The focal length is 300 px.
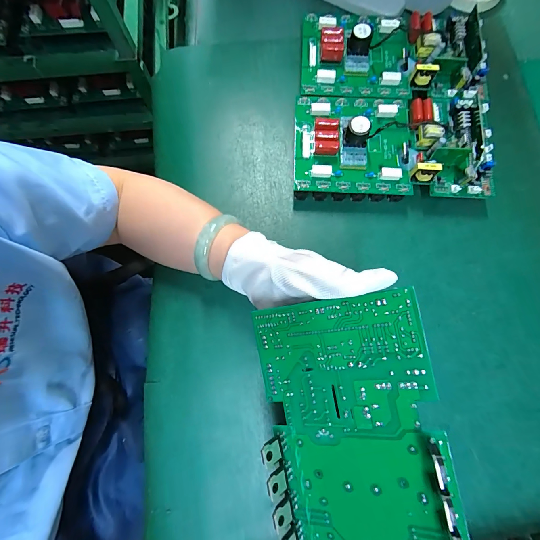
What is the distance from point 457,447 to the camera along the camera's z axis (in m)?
0.31

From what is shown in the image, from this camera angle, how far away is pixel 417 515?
0.662 feet

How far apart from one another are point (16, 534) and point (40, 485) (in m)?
0.03

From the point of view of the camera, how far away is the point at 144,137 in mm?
632

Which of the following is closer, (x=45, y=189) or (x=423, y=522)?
(x=423, y=522)

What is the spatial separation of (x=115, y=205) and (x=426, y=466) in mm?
346

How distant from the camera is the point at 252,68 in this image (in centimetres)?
41.9

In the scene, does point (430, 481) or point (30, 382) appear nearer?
point (430, 481)

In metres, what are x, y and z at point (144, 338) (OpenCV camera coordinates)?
(-0.168, 0.091, 0.406)

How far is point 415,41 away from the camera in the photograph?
37.8 centimetres

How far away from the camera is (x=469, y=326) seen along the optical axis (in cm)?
33.6

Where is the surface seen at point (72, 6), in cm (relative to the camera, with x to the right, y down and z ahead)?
(-24.9, -33.1, 38.1)

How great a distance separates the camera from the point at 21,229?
0.23 meters

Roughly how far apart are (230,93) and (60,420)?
43.0 cm

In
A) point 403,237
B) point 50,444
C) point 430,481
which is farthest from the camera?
point 403,237

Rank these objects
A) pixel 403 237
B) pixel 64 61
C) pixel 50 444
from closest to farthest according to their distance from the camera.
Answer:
pixel 50 444 < pixel 403 237 < pixel 64 61

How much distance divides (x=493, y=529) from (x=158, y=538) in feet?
1.08

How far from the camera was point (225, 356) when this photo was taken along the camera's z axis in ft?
1.09

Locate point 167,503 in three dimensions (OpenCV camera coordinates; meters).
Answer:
(-0.103, 0.234, 0.305)

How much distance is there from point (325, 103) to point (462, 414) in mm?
379

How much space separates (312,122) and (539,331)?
1.144 feet

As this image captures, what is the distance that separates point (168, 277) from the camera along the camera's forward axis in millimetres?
350

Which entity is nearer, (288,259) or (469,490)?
(288,259)
